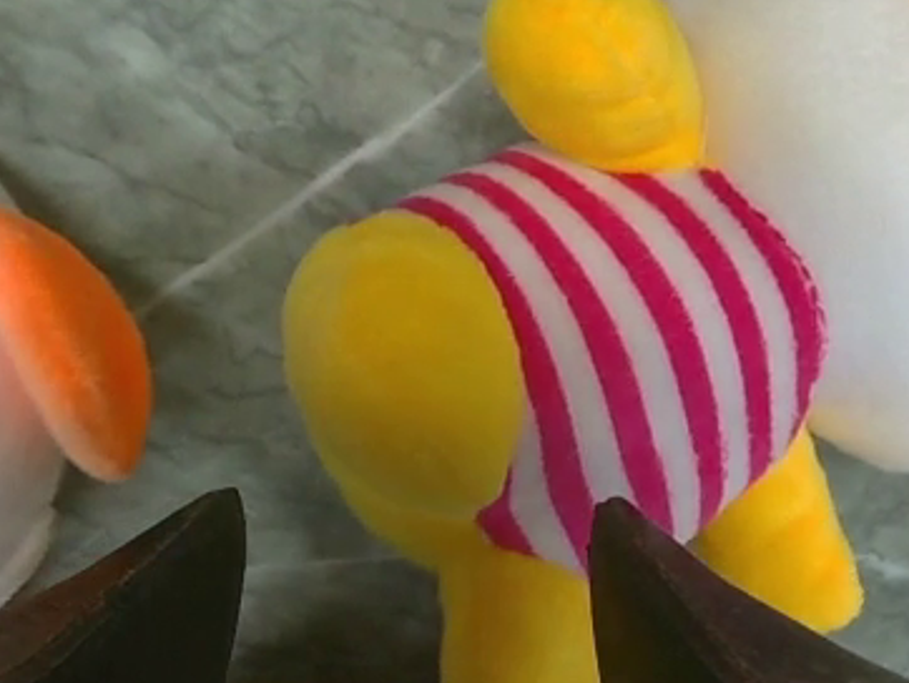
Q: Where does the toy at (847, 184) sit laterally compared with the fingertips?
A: 69 mm right
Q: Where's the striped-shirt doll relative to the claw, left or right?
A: Right
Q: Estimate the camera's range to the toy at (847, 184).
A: 157 mm
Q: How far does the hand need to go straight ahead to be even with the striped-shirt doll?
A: 26 mm
